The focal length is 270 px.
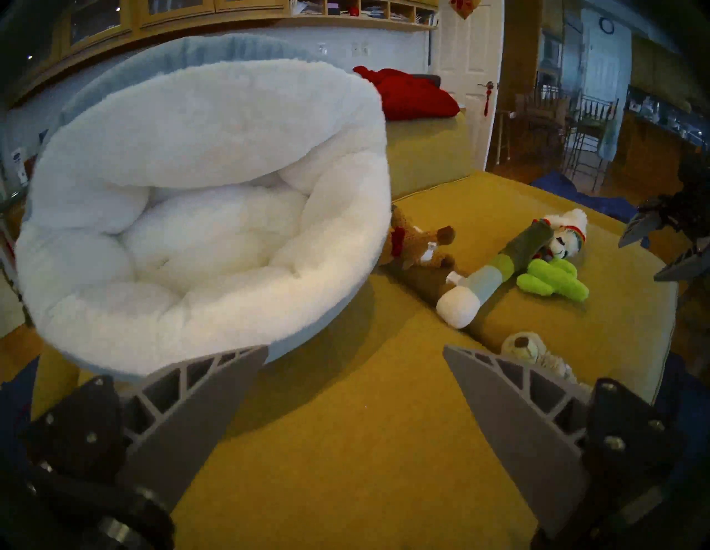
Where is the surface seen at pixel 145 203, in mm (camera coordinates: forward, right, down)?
(367, -317, -109)

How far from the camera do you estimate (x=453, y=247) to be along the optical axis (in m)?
0.520

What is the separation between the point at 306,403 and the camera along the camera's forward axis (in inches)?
11.44

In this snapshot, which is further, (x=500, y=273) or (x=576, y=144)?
(x=576, y=144)

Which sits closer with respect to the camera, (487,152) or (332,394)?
(332,394)

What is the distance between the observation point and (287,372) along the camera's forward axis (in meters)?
0.322

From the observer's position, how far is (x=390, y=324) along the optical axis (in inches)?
14.94

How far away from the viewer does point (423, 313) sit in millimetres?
406

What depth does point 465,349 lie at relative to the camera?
101 millimetres

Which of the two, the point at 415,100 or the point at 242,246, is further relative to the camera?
the point at 415,100

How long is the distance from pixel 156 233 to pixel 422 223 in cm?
51.2

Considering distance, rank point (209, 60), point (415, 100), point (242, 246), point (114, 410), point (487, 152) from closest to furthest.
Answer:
point (114, 410) → point (209, 60) → point (242, 246) → point (415, 100) → point (487, 152)

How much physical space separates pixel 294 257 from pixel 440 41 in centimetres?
295.7

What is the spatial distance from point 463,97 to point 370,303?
8.869 feet

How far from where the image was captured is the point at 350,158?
1.285 feet

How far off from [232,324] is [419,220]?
48.4 cm

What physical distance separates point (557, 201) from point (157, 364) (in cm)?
106.6

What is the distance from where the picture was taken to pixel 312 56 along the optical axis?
0.280 meters

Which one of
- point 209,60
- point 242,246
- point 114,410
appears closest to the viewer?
point 114,410

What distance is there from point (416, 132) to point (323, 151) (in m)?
0.485

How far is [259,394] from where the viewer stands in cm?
30.2

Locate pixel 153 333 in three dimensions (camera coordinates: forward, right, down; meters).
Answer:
(0.234, -0.191, 0.055)

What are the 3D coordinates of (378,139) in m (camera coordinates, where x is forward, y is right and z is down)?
(0.397, 0.037, -0.206)
